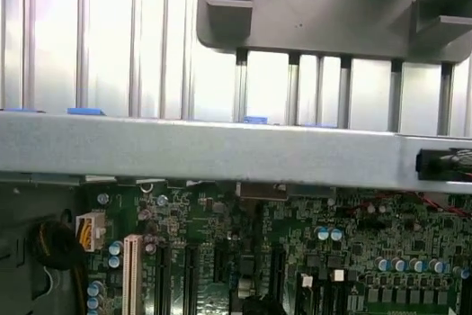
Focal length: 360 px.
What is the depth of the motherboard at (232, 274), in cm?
26.1
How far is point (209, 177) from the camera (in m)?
0.101
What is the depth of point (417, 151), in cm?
10.4
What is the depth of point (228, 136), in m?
0.101
